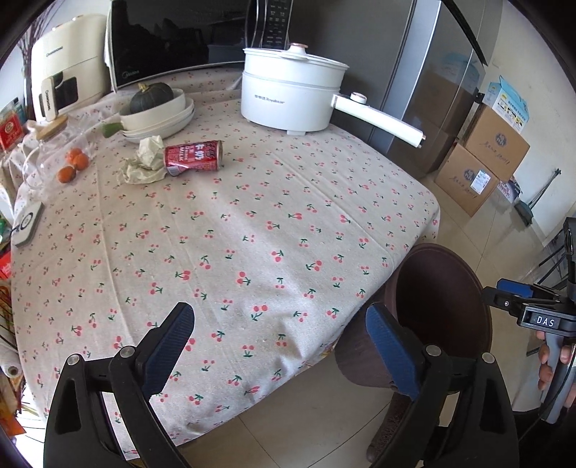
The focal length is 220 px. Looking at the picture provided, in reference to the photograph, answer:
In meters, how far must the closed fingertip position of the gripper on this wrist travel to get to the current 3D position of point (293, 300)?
0.093

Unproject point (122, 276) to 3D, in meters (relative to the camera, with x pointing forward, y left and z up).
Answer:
(0.209, 0.187, -0.040)

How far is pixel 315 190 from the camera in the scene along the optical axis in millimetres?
329

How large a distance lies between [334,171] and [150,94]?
41.1 centimetres

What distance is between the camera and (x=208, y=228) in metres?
0.268

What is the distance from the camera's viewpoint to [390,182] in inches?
15.13

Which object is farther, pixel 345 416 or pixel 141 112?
pixel 345 416

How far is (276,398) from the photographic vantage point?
0.407 m

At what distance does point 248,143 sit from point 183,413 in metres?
0.430

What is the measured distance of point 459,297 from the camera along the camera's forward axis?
33.1 centimetres

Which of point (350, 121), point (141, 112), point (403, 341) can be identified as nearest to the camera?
point (403, 341)

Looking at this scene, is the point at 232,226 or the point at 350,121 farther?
the point at 350,121

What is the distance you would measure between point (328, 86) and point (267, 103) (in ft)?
0.437

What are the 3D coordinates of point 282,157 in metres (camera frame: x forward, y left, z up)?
(0.379, -0.002, 0.154)

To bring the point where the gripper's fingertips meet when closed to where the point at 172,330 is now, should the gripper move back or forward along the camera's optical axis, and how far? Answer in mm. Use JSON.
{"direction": "back", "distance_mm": 48}

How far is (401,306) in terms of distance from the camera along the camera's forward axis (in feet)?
1.441

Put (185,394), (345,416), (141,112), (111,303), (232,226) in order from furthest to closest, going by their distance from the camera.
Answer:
(345,416) > (141,112) > (232,226) > (111,303) > (185,394)

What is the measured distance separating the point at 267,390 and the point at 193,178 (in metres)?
0.308

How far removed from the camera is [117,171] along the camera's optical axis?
0.316m

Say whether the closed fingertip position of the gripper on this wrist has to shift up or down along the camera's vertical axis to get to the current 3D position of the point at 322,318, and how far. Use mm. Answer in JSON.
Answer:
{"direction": "down", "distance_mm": 41}

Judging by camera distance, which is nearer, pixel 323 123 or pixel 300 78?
pixel 300 78

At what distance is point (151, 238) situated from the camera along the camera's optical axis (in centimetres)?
24.7

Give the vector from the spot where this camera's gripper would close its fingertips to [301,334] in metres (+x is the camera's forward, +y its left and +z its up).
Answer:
(0.073, -0.020, -0.055)

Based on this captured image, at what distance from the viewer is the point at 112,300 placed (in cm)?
18.9

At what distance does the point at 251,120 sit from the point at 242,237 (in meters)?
0.319

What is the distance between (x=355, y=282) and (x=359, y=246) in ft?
0.185

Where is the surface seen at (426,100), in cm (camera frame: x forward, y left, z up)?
(45.5, -43.4, 42.7)
